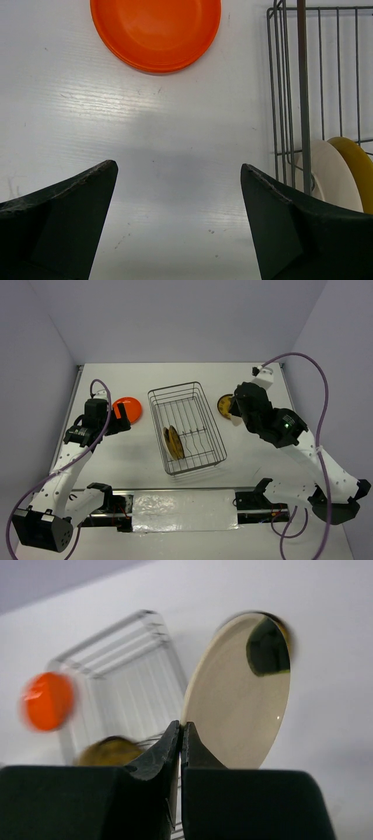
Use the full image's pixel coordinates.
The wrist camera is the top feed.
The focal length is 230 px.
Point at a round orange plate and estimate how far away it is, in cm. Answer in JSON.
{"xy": [156, 29], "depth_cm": 28.2}
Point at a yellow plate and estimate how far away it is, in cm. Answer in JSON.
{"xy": [356, 169], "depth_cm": 23.0}
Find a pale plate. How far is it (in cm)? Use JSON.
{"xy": [327, 175], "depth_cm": 23.6}
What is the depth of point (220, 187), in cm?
32.4
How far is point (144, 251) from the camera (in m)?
0.313
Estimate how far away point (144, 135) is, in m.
0.297
